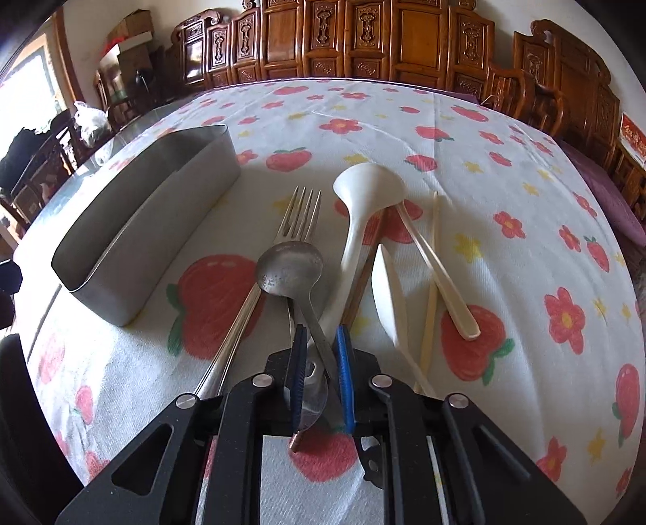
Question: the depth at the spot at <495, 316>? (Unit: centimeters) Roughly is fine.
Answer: 13 centimeters

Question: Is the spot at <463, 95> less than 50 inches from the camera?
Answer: yep

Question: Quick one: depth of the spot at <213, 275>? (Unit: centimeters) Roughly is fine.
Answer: 17 centimeters

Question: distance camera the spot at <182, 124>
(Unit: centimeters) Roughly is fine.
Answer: 41 centimeters

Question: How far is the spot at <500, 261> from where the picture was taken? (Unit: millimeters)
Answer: 153 millimeters

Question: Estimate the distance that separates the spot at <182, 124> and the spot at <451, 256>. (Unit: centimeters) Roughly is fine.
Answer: 56 centimeters

